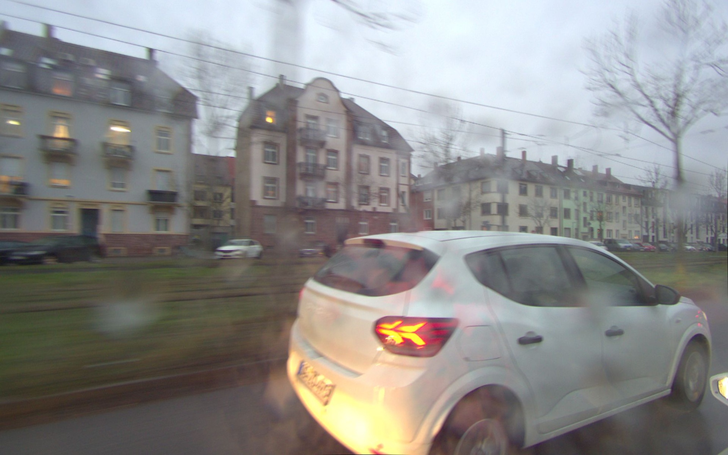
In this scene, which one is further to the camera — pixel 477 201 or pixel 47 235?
pixel 477 201

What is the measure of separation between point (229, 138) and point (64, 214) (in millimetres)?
23165

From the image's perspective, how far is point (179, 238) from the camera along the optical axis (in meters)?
33.2

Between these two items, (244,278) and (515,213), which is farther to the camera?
(515,213)

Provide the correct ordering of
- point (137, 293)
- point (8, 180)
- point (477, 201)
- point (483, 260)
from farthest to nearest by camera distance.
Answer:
point (477, 201) → point (8, 180) → point (137, 293) → point (483, 260)

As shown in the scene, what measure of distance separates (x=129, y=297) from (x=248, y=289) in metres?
2.42

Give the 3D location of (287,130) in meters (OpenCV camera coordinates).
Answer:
(-1.14, -1.37, 5.34)

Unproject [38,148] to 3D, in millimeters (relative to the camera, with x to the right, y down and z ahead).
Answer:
(-24494, -5889, 27827)

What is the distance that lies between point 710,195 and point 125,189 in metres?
59.4

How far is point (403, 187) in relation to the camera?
4559 cm

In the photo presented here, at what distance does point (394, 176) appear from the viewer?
147ft

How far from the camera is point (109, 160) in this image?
30.7m

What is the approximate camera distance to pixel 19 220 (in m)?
27.9

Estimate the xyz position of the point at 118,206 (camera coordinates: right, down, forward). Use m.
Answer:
(-20.63, -1.91, 31.02)

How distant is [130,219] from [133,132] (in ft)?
23.2

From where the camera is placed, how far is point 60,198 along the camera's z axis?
2903 cm

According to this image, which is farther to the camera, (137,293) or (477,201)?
(477,201)

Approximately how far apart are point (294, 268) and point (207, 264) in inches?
565

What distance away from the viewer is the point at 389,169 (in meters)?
44.8

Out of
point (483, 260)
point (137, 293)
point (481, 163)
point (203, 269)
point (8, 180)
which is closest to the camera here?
point (483, 260)

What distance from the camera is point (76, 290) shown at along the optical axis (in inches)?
348

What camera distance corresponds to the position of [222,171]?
73.0 metres

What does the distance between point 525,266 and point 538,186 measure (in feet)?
208
